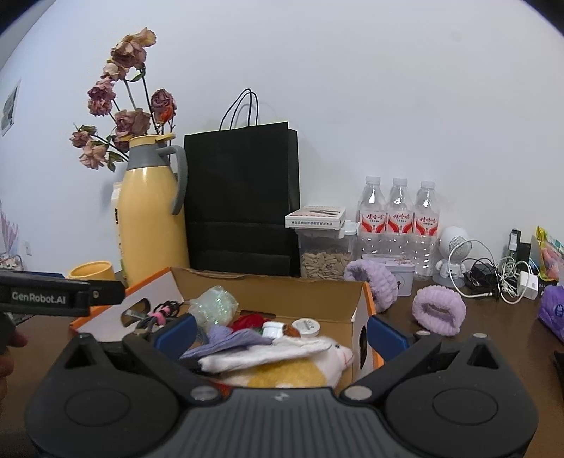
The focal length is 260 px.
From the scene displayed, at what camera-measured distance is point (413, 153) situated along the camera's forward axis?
51.4cm

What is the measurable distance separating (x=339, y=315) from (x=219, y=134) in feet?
1.420

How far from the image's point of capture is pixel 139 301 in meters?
0.345

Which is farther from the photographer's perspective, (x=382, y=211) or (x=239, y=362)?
(x=382, y=211)

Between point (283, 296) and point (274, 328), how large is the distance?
14.0 centimetres

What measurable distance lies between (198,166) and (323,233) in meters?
0.312

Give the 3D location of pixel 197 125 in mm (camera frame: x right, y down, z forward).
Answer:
(-227, -344, 613)

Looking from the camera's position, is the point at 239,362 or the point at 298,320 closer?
the point at 239,362

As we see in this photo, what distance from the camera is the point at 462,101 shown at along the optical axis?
17.32 inches

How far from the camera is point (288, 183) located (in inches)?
19.04

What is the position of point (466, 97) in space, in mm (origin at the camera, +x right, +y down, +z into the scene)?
(446, -382, 433)

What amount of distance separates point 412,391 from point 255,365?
0.535 ft

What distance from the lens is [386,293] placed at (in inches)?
15.53

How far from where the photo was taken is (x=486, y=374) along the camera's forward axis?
0.169 feet

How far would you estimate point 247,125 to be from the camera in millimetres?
586

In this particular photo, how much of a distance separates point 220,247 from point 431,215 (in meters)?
0.468

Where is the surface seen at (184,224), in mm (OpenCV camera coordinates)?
(-195, -59, 493)

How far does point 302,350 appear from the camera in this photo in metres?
0.208

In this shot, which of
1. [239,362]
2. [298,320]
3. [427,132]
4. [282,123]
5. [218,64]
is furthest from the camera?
[218,64]

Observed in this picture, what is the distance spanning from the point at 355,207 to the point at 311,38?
448 mm

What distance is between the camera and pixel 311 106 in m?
0.540

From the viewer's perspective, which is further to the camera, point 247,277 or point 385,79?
point 385,79

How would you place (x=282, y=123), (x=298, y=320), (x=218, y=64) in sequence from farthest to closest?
(x=218, y=64)
(x=282, y=123)
(x=298, y=320)
